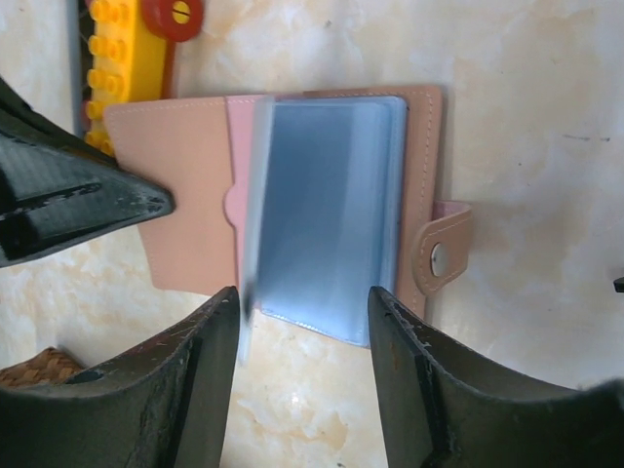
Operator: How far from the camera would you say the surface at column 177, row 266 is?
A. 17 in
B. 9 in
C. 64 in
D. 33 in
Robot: B
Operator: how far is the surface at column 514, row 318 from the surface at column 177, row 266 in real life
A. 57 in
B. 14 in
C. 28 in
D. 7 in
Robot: D
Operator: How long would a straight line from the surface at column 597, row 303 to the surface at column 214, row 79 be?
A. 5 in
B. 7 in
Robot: B
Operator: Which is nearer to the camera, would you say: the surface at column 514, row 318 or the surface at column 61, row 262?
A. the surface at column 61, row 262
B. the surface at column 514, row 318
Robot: B
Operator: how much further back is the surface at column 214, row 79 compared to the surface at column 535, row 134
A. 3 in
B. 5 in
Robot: A
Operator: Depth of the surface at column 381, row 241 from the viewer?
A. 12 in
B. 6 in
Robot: B
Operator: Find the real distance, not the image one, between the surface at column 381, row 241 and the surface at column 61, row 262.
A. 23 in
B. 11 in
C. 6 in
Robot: B
